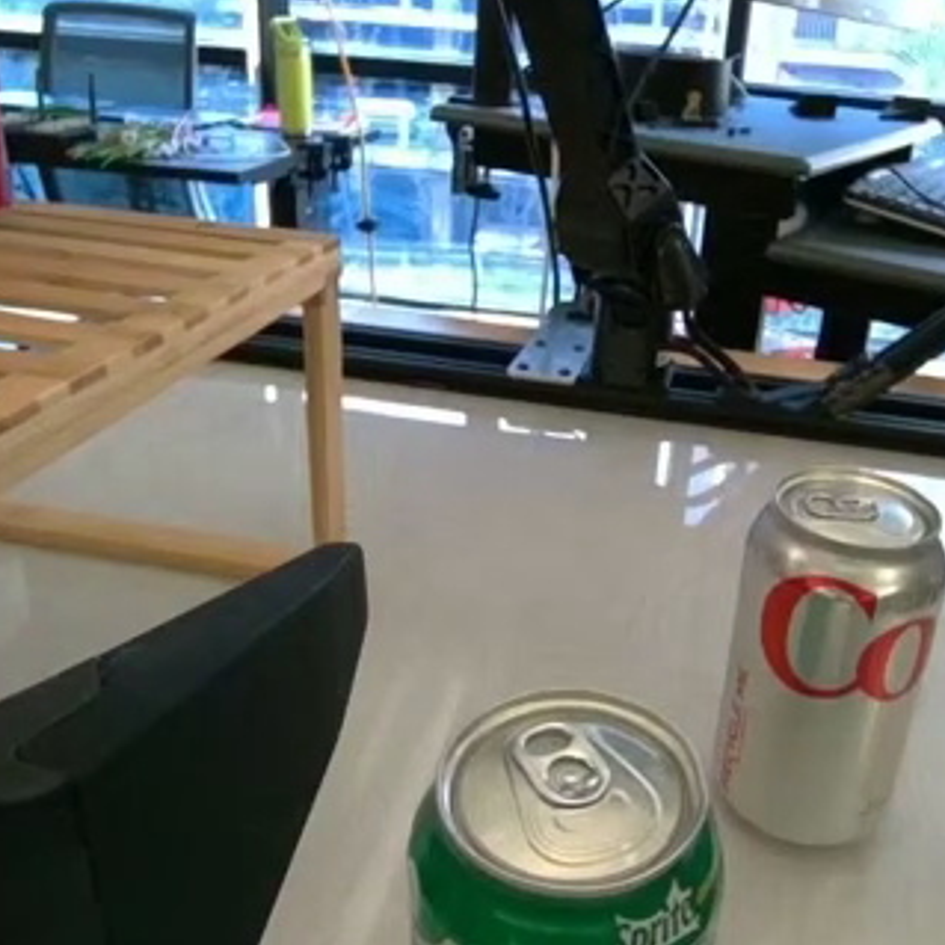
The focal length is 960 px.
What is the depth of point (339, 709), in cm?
10.0
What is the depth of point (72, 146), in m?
1.86
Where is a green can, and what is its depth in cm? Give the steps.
Position in the image: (570, 833)
Edge pixels: (416, 820), (712, 820)
Size in pixels = 712 − 416 = 296 px
Actual size ≈ 5.8 cm
Distance = focal length × actual size / size in pixels = 960 × 5.8 / 296 = 18.8 cm
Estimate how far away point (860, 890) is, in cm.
32.2
